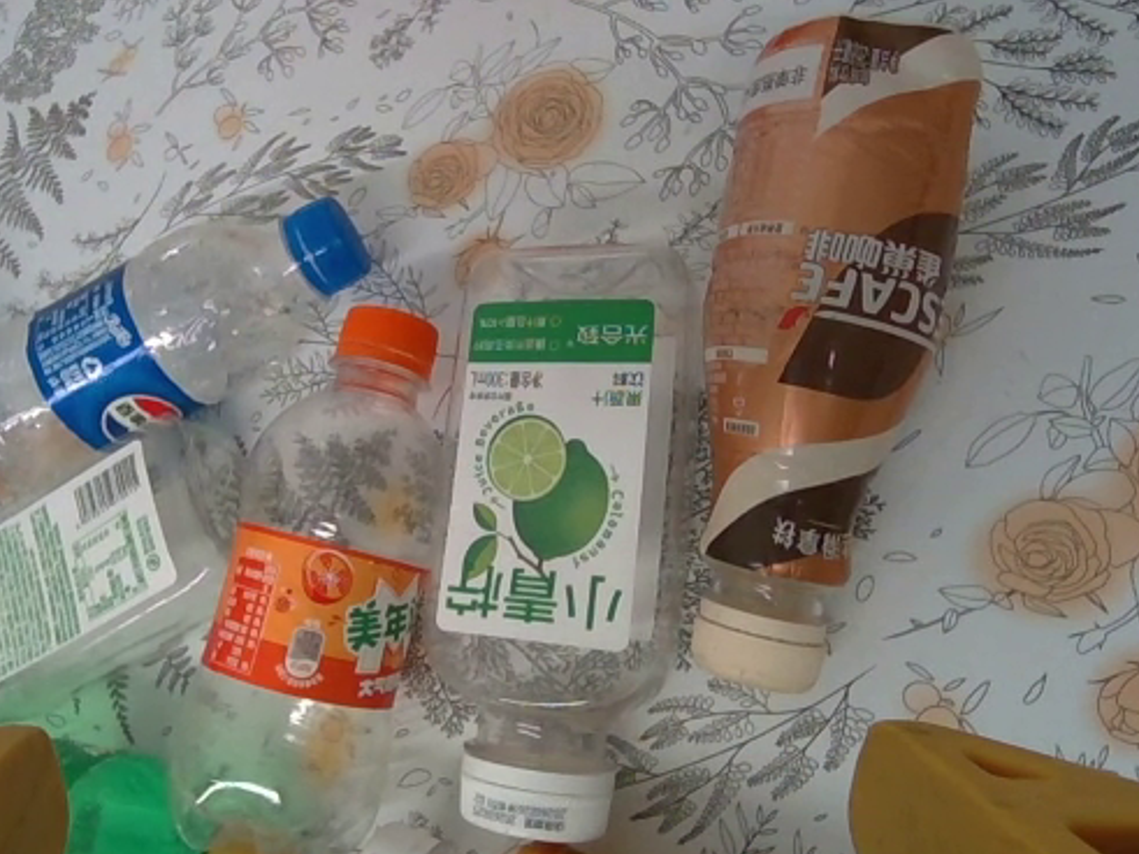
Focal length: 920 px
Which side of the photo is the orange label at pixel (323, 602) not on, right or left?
right
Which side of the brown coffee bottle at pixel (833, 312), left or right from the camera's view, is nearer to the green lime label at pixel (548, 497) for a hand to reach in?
left
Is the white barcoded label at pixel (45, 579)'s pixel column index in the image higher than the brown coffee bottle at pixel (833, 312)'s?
no
